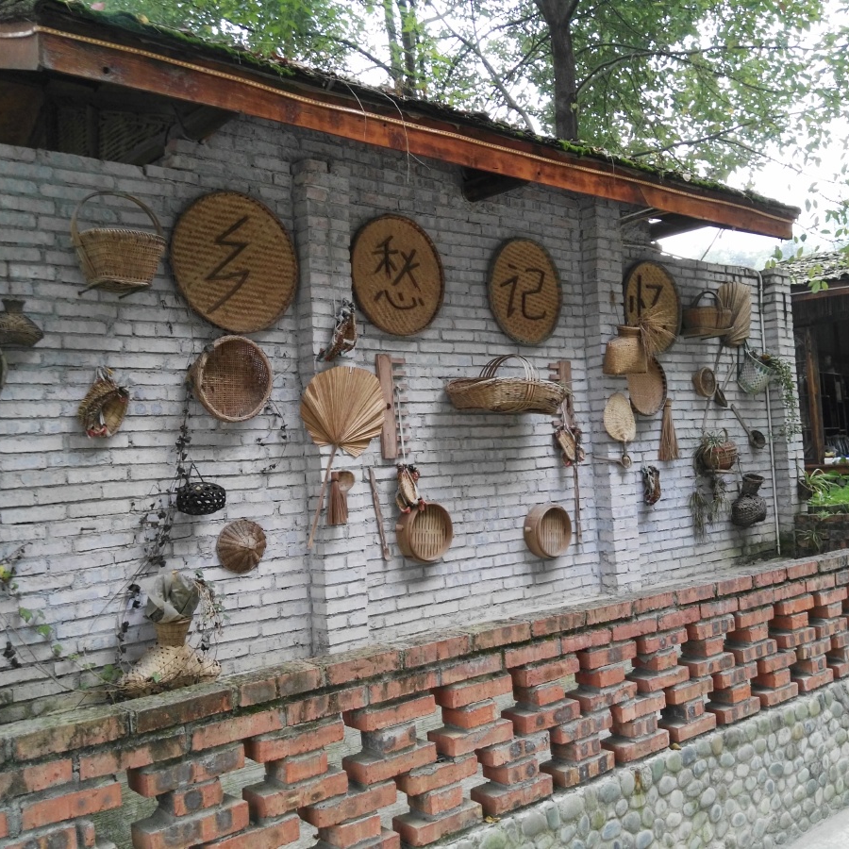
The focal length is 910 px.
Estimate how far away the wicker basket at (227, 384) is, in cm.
409.6
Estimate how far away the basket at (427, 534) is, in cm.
477.1
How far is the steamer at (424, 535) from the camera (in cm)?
477.1
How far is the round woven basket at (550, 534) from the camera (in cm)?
531.2
